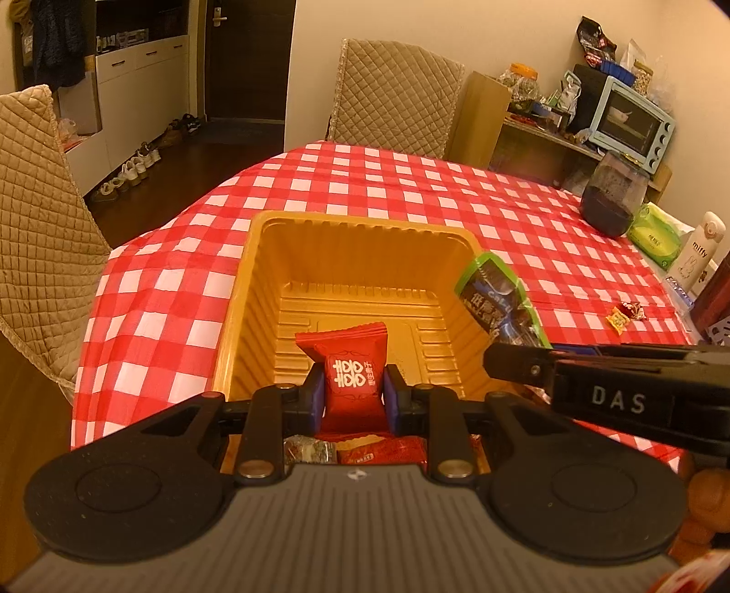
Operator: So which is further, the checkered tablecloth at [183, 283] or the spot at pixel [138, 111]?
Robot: The spot at pixel [138, 111], it's more distant.
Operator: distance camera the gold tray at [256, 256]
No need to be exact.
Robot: Depth: 26cm.
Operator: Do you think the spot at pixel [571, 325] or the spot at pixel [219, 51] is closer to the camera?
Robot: That would be the spot at pixel [571, 325].
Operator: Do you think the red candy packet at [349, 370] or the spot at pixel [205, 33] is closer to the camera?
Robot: That's the red candy packet at [349, 370].
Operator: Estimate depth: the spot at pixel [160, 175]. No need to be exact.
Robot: 194cm or so.
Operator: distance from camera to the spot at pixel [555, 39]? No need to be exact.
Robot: Somewhere near 96cm.
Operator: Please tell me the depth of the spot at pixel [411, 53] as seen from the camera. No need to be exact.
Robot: The camera is 95cm from the spot at pixel [411, 53].
